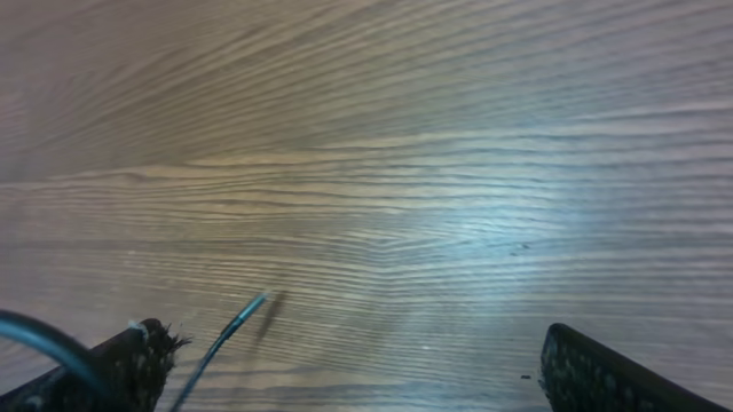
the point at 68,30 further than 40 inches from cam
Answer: no
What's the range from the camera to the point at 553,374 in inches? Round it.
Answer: 4 inches
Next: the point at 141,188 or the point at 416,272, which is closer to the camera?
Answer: the point at 416,272
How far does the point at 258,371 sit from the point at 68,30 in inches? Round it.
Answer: 19 inches
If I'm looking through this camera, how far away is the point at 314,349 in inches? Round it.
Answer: 10 inches
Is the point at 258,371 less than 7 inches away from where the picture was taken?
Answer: no
